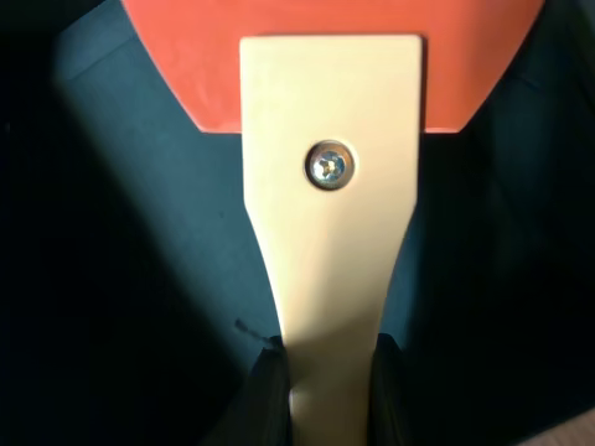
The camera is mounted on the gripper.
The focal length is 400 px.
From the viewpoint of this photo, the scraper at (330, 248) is 6.8 cm away.
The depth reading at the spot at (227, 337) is 18.4 cm.
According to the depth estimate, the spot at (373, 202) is 6.5 cm from the camera.
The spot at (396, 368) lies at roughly 7.6 cm from the camera.
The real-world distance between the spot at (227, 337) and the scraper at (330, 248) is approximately 13.1 cm.
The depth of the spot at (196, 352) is 18.6 cm.
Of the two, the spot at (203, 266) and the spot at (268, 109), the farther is the spot at (203, 266).
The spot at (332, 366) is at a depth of 7.5 cm.
